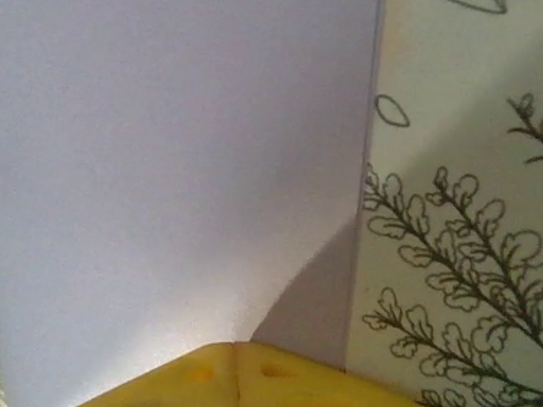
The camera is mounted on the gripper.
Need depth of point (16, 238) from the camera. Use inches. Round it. Approximately 5 inches.
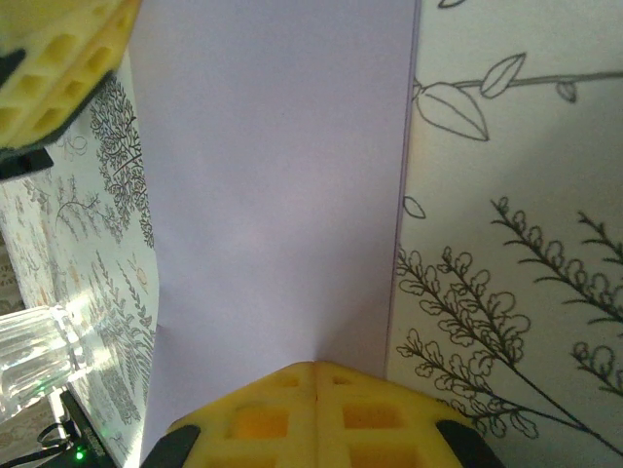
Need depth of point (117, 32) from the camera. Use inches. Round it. Approximately 4 inches.
